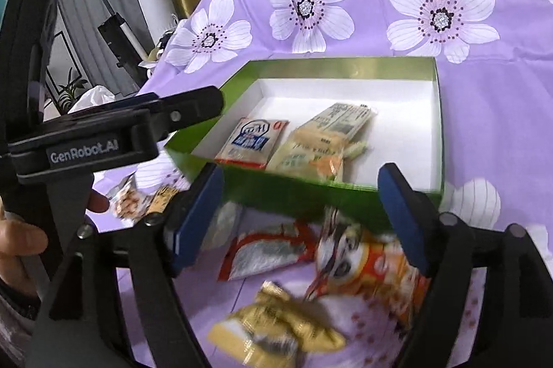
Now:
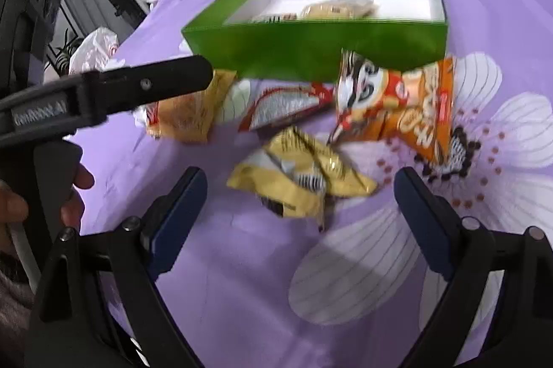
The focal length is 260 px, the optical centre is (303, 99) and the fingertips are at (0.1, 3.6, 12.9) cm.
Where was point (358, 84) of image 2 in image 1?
[338, 251]
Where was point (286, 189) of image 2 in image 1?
[258, 356]
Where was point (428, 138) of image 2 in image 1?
[402, 308]
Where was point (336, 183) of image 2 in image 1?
[307, 342]
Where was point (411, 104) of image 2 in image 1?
[388, 280]
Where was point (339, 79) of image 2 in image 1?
[321, 238]
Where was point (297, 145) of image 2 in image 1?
[269, 321]
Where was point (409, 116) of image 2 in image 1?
[386, 287]
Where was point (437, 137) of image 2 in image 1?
[411, 305]
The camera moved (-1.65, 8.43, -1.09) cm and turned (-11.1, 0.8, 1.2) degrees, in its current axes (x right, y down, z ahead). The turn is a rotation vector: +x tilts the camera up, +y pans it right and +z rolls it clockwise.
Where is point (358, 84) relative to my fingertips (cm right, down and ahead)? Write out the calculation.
In image 1: (338, 251)
Lens distortion: too large to triangulate
Depth ~ 18.4 cm
Right of the camera = (x - centre x) * depth / focal length = (358 - 303) * 18.4 / 260 = 3.9 cm
Down from the camera = (y - centre y) * depth / focal length = (84 - 99) * 18.4 / 260 = -1.1 cm
From the fingertips = (right, down, depth) - fingertips = (3.9, -1.1, 18.4) - (0.1, 3.6, 12.9) = (3.8, -4.7, 5.5) cm
If I closed now, would that point be between the fingertips? no
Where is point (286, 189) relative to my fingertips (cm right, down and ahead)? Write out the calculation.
In image 1: (258, 356)
Lens distortion: too large to triangulate
Depth ~ 13.2 cm
Right of the camera ~ -0.9 cm
Down from the camera ~ 4.8 cm
From the fingertips = (right, down, depth) - fingertips = (-0.9, 4.8, 13.2) - (0.1, 3.6, 12.9) = (-1.0, 1.2, 0.3) cm
If I closed now, would that point be between the fingertips? maybe
